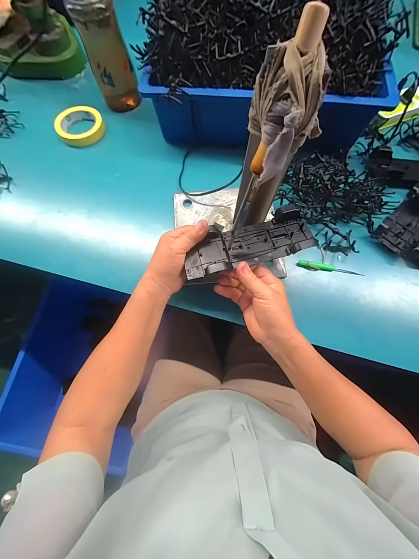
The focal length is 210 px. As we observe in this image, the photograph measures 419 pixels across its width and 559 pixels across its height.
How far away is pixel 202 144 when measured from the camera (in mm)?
468

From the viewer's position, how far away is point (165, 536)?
17.0 cm

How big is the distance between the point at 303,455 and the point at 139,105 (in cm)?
75.1

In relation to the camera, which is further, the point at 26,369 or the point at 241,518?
the point at 26,369

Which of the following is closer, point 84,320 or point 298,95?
point 298,95

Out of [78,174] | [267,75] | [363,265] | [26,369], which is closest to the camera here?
[267,75]

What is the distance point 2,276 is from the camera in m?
1.047

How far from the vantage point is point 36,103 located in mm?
528

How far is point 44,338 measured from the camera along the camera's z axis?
77.7 cm

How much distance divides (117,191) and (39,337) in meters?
0.660

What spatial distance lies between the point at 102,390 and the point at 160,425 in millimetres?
195

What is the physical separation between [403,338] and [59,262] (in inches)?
24.04

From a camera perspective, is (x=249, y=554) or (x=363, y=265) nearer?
(x=249, y=554)

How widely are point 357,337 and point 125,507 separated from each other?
37.7 cm

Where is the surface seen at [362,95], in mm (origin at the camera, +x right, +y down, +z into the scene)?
(260, -312, 363)

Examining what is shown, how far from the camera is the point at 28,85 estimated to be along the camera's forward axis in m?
0.540

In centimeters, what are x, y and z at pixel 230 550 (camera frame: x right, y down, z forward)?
(1.7, 21.6, 17.0)

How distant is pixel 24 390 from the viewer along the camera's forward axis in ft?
2.366

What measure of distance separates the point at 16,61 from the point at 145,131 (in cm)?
35.5

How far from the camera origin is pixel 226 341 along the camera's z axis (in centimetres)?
60.3

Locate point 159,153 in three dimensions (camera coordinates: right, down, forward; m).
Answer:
(-0.113, -0.284, 0.481)

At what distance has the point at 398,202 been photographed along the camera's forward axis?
41.4 centimetres

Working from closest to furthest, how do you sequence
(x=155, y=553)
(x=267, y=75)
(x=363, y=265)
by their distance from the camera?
(x=155, y=553) → (x=267, y=75) → (x=363, y=265)
